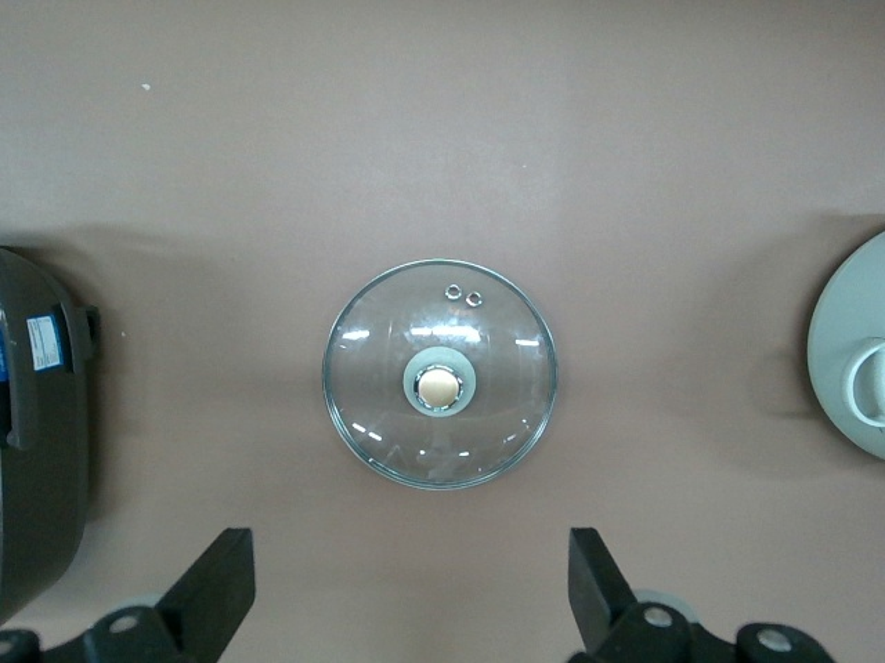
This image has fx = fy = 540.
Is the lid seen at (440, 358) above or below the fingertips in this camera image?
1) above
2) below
1)
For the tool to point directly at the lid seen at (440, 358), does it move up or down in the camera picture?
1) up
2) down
1)
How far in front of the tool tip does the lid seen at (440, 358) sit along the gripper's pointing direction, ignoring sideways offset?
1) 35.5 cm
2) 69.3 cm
1)
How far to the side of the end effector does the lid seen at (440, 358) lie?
right: 0.3 cm
